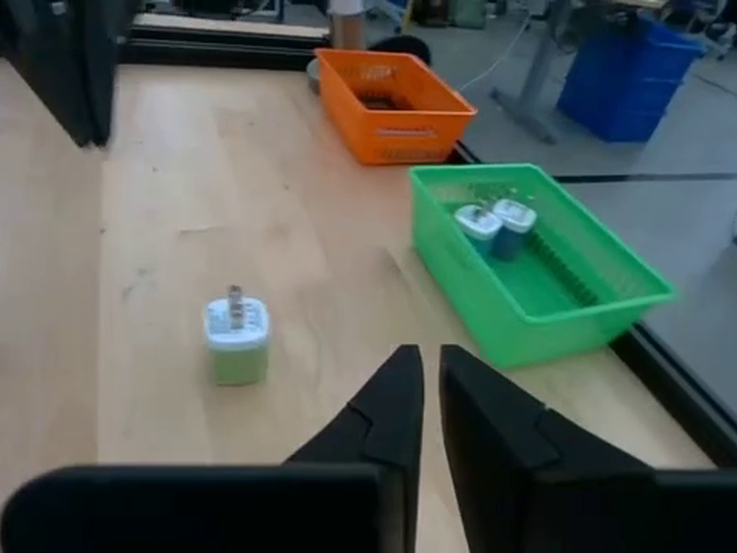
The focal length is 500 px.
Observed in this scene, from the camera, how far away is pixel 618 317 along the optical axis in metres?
0.277

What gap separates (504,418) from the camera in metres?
0.070

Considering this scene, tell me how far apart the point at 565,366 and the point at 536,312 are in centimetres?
4.4

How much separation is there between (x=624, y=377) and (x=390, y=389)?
27.6 cm

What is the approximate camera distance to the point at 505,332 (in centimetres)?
26.9

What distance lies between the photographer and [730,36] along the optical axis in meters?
4.535

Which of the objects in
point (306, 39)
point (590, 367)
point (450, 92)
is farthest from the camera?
point (306, 39)

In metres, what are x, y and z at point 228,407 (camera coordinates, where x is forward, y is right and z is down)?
(0.246, -0.069, 0.065)

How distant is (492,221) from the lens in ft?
1.133

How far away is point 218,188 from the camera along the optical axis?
0.389 metres

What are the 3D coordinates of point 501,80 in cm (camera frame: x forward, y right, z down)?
(333.1, 89.8, -132.3)

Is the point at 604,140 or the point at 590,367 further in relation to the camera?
the point at 604,140

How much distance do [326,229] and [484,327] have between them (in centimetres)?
14.4

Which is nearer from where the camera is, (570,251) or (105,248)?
(105,248)

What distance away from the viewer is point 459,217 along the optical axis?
0.343 m

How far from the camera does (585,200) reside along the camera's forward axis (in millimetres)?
2296

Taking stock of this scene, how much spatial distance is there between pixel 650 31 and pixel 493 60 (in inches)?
47.63
